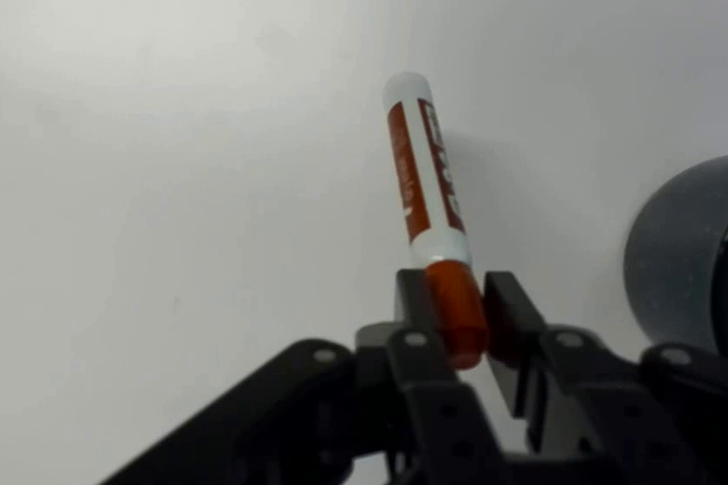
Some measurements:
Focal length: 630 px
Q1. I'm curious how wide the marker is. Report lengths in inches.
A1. 0.6 in

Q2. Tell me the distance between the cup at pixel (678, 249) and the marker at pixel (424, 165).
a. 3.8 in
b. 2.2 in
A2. a.

